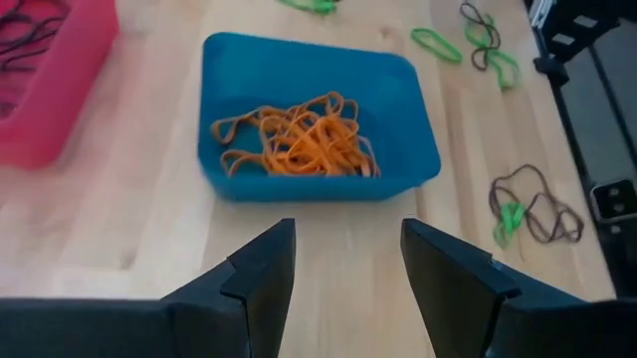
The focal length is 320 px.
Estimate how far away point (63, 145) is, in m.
0.25
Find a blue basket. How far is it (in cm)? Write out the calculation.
Location: (262, 71)
Edge pixels: (317, 199), (325, 45)
Apparent size = sqrt((325 - 317)^2 + (199 - 45)^2) = 154 px
Physical size ≈ 13.3 cm
Depth = focal length * physical size / apparent size = 320 * 13.3 / 154 = 27.6 cm
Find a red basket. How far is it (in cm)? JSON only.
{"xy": [45, 92], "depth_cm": 21.0}
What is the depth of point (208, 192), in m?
0.27
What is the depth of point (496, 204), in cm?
34.3
